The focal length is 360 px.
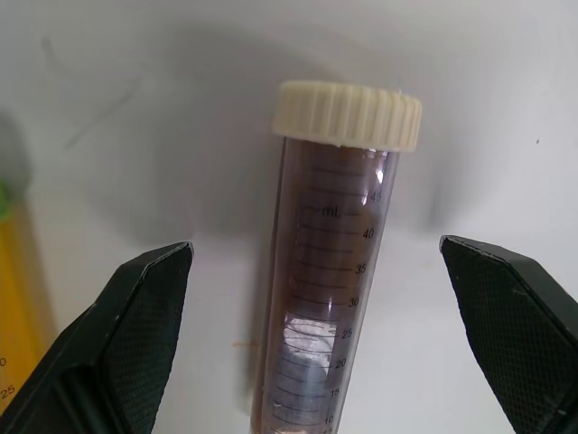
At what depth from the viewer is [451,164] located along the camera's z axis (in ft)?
0.337

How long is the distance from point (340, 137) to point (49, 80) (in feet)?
0.265

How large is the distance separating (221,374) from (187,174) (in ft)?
0.240

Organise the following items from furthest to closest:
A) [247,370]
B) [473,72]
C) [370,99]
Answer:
1. [247,370]
2. [473,72]
3. [370,99]

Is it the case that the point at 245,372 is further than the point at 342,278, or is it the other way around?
the point at 245,372

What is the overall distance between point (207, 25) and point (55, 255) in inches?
3.17

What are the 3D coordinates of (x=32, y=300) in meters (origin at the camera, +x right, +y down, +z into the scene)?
(-0.080, 0.027, 0.110)

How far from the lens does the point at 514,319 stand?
2.69 inches

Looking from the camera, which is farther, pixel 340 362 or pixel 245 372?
pixel 245 372

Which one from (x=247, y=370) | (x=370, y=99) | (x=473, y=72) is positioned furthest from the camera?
(x=247, y=370)

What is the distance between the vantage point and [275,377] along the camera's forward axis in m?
0.101

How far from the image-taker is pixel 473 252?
0.275 ft

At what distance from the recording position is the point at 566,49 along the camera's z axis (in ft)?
0.317

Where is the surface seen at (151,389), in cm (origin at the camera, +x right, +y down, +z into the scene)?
(-2.7, 3.5, 7.1)

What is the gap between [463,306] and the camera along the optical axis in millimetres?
89

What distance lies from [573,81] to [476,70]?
3.0 centimetres

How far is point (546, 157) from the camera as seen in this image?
0.346ft

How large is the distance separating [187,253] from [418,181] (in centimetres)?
6.8

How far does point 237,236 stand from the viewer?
11.0 cm

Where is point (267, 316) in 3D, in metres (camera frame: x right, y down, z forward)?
(-0.005, 0.029, 0.102)

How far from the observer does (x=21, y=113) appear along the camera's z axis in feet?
0.316

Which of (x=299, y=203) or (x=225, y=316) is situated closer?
(x=299, y=203)

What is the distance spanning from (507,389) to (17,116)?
0.448 feet
